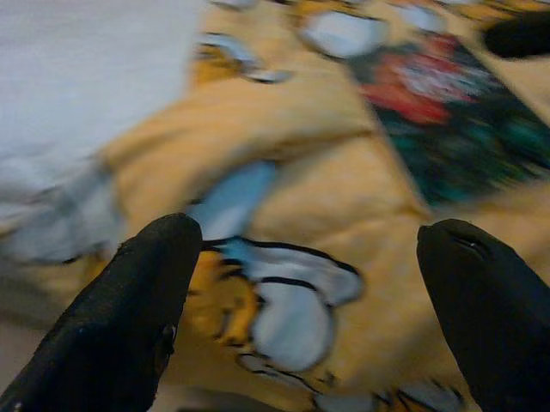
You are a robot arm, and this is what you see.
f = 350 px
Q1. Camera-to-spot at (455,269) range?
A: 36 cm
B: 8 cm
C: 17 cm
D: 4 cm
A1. B

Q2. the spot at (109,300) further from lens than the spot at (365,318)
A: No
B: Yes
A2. A

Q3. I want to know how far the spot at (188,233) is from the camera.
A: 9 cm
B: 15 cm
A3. A

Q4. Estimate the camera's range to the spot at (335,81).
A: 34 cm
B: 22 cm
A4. A

